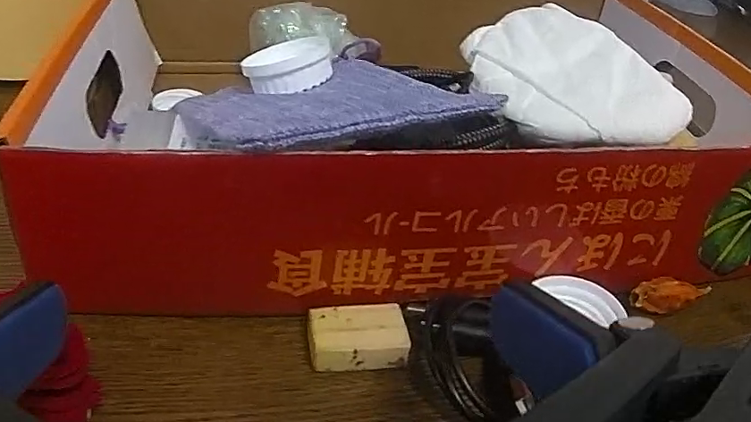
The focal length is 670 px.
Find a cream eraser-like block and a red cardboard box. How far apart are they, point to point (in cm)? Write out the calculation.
Cream eraser-like block: at (361, 333), depth ≈ 21.0 cm
Red cardboard box: at (464, 238), depth ≈ 21.6 cm
Gap across the image ≈ 4.6 cm
Depth gap = 21.6 - 21.0 = 0.6 cm
Straight-line distance = √(gap across the image² + depth gap²) = √(4.6² + 0.6²) = 4.6 cm
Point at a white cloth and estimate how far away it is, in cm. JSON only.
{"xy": [578, 78], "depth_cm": 26.8}
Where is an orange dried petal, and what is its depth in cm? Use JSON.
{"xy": [662, 291], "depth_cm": 22.7}
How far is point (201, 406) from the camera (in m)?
0.20
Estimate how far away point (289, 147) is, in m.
0.21
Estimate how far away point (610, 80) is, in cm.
26.0
